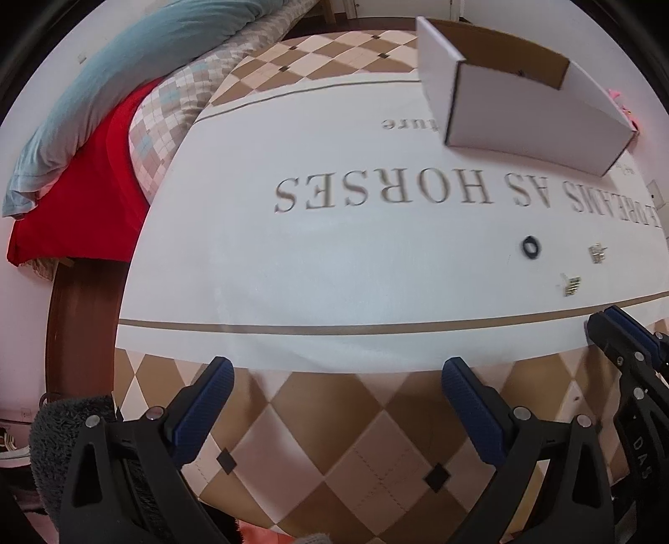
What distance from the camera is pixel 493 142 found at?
0.459 ft

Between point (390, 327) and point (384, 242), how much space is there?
4.8cm

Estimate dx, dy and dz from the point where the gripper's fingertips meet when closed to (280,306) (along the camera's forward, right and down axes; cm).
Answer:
(1.0, -3.1, -2.3)

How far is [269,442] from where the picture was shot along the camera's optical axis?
0.389 ft

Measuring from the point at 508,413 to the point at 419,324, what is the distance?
6.7cm

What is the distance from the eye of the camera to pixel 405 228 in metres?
0.14

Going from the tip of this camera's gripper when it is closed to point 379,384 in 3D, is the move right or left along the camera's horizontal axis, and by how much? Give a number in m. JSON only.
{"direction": "right", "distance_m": 0.022}

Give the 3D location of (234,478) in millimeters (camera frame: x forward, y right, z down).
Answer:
(113, -62, 118)

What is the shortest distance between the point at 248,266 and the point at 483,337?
5.55 inches

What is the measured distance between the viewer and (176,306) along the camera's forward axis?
15.3 centimetres

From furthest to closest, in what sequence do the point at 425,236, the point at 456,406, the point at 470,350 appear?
the point at 425,236, the point at 470,350, the point at 456,406

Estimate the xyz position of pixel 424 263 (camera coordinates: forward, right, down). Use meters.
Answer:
(0.134, 0.048, -0.011)

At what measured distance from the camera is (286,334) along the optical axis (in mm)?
135

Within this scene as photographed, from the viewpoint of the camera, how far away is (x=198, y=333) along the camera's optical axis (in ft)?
0.47

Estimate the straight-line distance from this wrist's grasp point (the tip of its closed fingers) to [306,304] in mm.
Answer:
29

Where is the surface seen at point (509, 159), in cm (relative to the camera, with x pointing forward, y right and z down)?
(14.4, 13.1, -9.4)

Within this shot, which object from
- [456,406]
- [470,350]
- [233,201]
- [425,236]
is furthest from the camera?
[233,201]

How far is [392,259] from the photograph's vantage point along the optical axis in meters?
0.14

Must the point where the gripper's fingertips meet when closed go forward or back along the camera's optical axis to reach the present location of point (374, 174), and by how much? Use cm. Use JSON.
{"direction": "forward", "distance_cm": 2.5}

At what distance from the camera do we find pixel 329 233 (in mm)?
148

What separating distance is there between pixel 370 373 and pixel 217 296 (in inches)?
4.04

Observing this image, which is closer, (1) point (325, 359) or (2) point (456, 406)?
(2) point (456, 406)

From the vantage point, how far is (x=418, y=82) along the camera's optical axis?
18.4 cm

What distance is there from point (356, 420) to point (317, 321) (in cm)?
5.6

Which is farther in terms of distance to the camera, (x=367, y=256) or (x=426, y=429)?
(x=367, y=256)

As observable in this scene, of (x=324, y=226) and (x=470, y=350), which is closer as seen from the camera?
(x=470, y=350)

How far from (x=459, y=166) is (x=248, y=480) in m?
0.24
